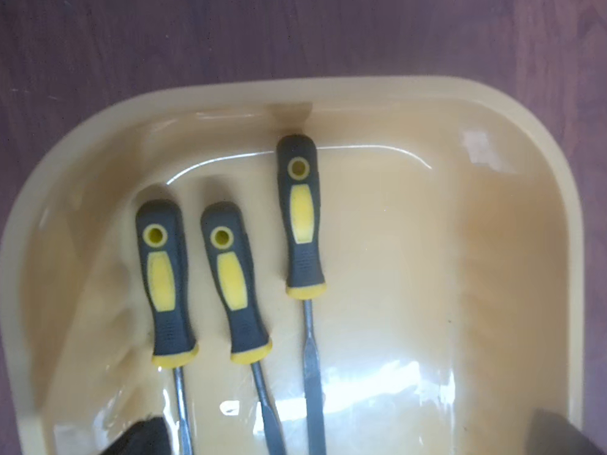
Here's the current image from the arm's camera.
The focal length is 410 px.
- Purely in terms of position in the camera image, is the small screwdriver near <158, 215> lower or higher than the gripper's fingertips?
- higher
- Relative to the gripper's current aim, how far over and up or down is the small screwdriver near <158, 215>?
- 2.9 inches to the left, 0.5 inches up
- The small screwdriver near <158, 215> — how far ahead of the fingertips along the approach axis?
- roughly 2.9 inches
